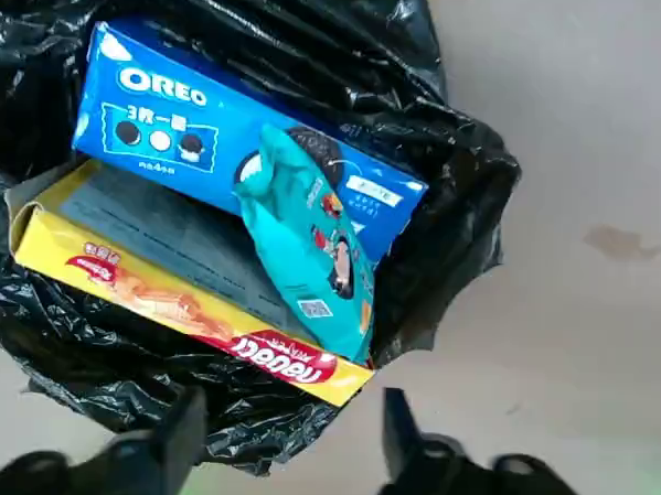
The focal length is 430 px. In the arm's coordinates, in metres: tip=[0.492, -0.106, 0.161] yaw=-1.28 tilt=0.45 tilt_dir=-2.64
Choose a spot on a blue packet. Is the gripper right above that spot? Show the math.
Blue packet: pixel (164, 116)
Where the gripper would land: (289, 294)
Error right in the picture ≈ -0.054 m
Error up in the picture ≈ 0.079 m
Picture right, in the arm's axes = (cos(yaw), sin(yaw)) = (cos(-1.28), sin(-1.28)) = (0.287, -0.958)
Picture up, in the arm's axes = (-sin(yaw), cos(yaw)) = (0.958, 0.287)
Move = error right × picture right + error up × picture up = -0.054 × (0.287, -0.958) + 0.079 × (0.958, 0.287) = (0.060, 0.074) m
Goal = tip + move = (0.492, -0.106) + (0.060, 0.074) = (0.552, -0.032) m
Length of the move = √(0.060² + 0.074²) = 0.095 m
Lined up (within 0.02 m)? 0.095 ≥ 0.02, so no
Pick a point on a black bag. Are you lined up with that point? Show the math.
Black bag: pixel (351, 60)
Where the gripper would land: (289, 294)
Error right in the picture ≈ 0.035 m
Error up in the picture ≈ 0.100 m
Picture right, in the arm's axes = (cos(yaw), sin(yaw)) = (cos(-1.28), sin(-1.28)) = (0.287, -0.958)
Picture up, in the arm's axes = (-sin(yaw), cos(yaw)) = (0.958, 0.287)
Move = error right × picture right + error up × picture up = 0.035 × (0.287, -0.958) + 0.100 × (0.958, 0.287) = (0.106, -0.005) m
Goal = tip + move = (0.492, -0.106) + (0.106, -0.005) = (0.598, -0.111) m
Length of the move = √(0.106² + (-0.005)²) = 0.106 m
Lined up (within 0.02 m)? 0.106 ≥ 0.02, so no
